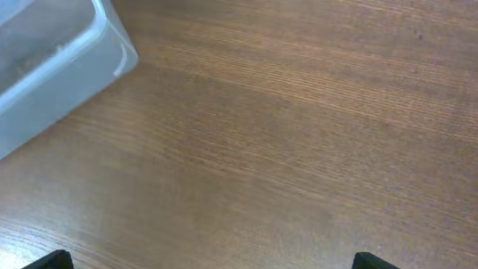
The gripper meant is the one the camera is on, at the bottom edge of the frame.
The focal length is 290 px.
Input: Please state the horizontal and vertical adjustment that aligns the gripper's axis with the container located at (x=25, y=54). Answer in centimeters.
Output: 25.0 to the left and 3.9 up
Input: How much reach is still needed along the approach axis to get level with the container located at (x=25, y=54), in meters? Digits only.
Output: 0.335
